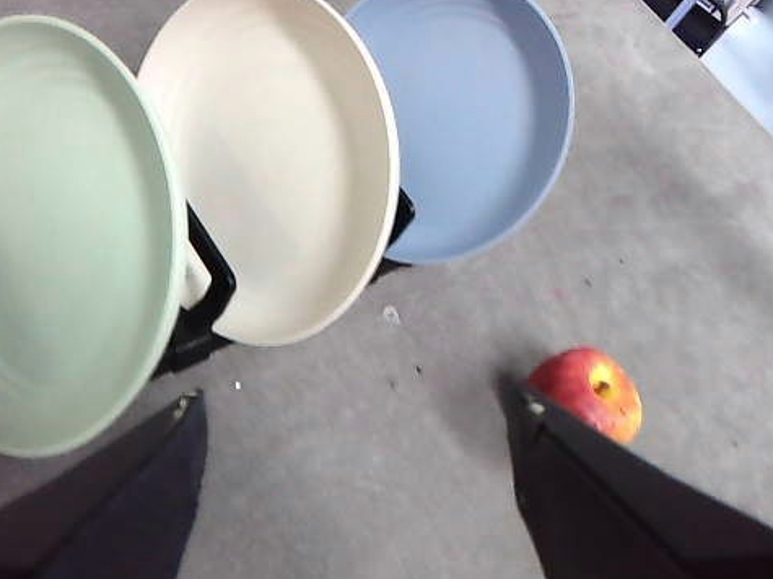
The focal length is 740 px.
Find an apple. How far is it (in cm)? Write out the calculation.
Position in the image: (580, 379)
Edges: (550, 358), (640, 418)
Apparent size = √((640 − 550)² + (418 − 358)²) = 108 px
Actual size ≈ 6.8 cm
Distance from the camera = focal length × actual size / apparent size = 740 × 6.8 / 108 = 46.6 cm
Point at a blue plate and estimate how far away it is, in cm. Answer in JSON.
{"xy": [471, 59], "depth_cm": 50.6}
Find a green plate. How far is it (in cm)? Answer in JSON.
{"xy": [38, 197], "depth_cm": 37.1}
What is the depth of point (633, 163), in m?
0.739
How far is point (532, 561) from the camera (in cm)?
45.8
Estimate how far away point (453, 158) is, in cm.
51.2
